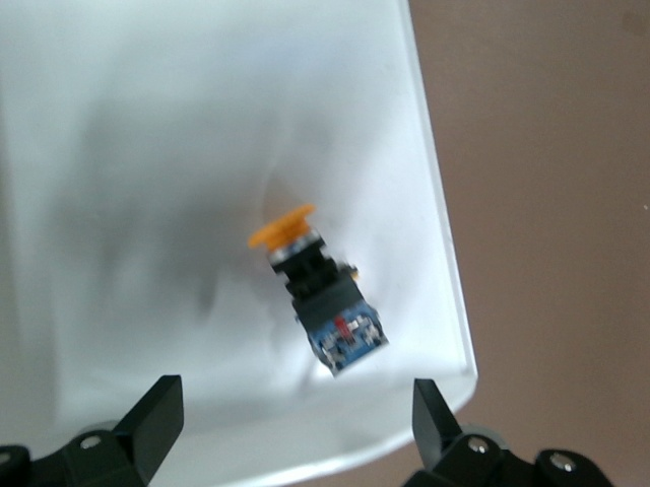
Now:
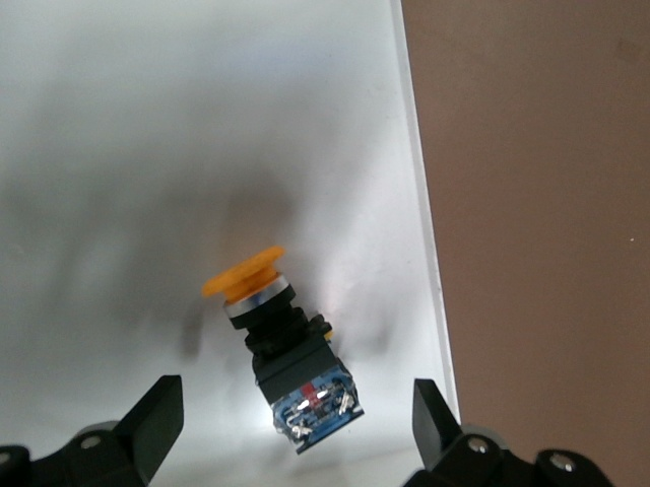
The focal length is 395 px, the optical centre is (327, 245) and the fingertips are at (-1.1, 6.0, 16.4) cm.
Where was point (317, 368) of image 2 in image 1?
[346, 304]
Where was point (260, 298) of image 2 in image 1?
[296, 248]
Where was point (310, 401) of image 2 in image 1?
[342, 331]
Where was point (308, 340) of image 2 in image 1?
[337, 281]
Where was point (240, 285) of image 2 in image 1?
[280, 236]
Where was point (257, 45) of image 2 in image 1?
[279, 38]
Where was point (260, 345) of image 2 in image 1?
[298, 286]
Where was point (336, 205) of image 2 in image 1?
[356, 171]
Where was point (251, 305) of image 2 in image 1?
[289, 254]
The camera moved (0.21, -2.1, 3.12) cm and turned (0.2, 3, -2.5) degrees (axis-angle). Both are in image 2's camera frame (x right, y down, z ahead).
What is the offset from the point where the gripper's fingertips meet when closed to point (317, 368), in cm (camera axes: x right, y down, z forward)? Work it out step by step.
Same point in image 1: (346, 304)
Lens distortion: small
Corrected for the turn = (346, 304) rotated by (-0.2, -3, 2.5) degrees = (323, 306)
Shift in y = 306 − 368 = -62 px
Pixels from centre = 306 − 245 = 61 px
Depth = (focal length × move down − pixels from centre × move ahead) ÷ shift = (395 × (-2.1) − 61 × 3.12) ÷ (-62) = (-829.5 − 190.32) ÷ (-62) = -1019.82 ÷ (-62) = 16.4 cm
Right of the camera = (x − centre x) × depth ÷ focal length = (317 − 327) × 16.4 ÷ 395 = -0.4 cm
Down from the camera = (y − centre y) × depth ÷ focal length = (368 − 245) × 16.4 ÷ 395 = 5.1 cm
Offset = (right, down, depth) − fingertips = (-0.4, 5.1, 16.4) − (-1.1, 6.0, 16.4) = (0.7, -0.9, 0.0) cm
Between the fingers? yes
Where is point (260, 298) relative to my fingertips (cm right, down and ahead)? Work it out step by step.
Same point in image 1: (296, 248)
Lens distortion: small
Corrected for the turn = (296, 248) rotated by (-0.2, -3, 2.5) degrees = (275, 248)
Shift in y = 248 − 298 = -50 px
Pixels from centre = 248 − 245 = 3 px
Depth = (focal length × move down − pixels from centre × move ahead) ÷ shift = (395 × (-2.1) − 3 × 3.12) ÷ (-50) = (-829.5 − 9.36) ÷ (-50) = -838.86 ÷ (-50) = 16.8 cm
Right of the camera = (x − centre x) × depth ÷ focal length = (260 − 327) × 16.8 ÷ 395 = -2.8 cm
Down from the camera = (y − centre y) × depth ÷ focal length = (298 − 245) × 16.8 ÷ 395 = 2.3 cm
Offset = (right, down, depth) − fingertips = (-2.8, 2.3, 16.8) − (-1.1, 6.0, 16.4) = (-1.7, -3.7, 0.4) cm
Between the fingers? no
